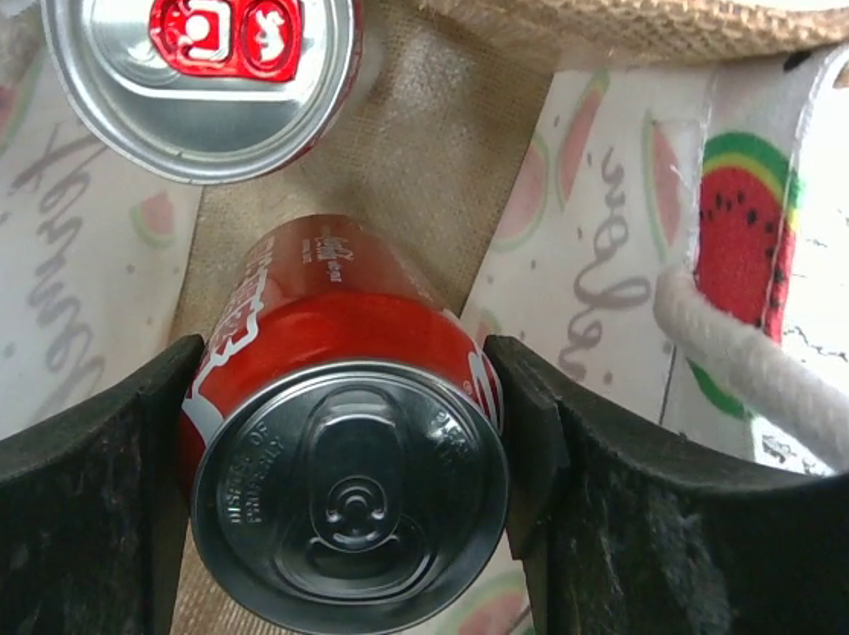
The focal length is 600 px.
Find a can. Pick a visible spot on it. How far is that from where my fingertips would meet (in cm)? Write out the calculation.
Where the fingertips would meet: pixel (350, 346), depth: about 14.9 cm
Can: pixel (342, 453), depth: about 9.2 cm
Ahead = object depth - fingertip depth = 9.2 - 14.9 = -5.7 cm
Right of the fingertips: about 0.1 cm
Down from the fingertips: about 1.0 cm
Total distance = sqrt(ahead^2 + right^2 + down^2) = sqrt((-5.7)^2 + 0.1^2 + 1.0^2) = 5.8 cm
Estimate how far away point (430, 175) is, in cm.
23.5
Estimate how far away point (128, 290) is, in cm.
21.0
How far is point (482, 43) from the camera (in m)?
0.222
